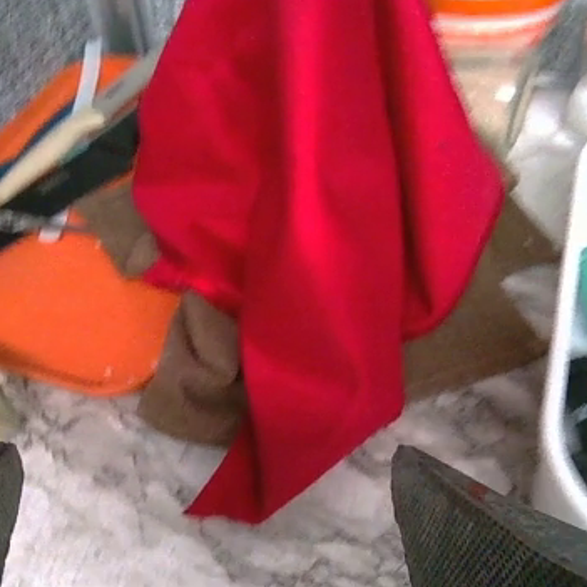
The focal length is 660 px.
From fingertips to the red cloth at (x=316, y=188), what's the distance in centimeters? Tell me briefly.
The separation between the fingertips and the red cloth at (x=316, y=188) measures 13.8 centimetres.

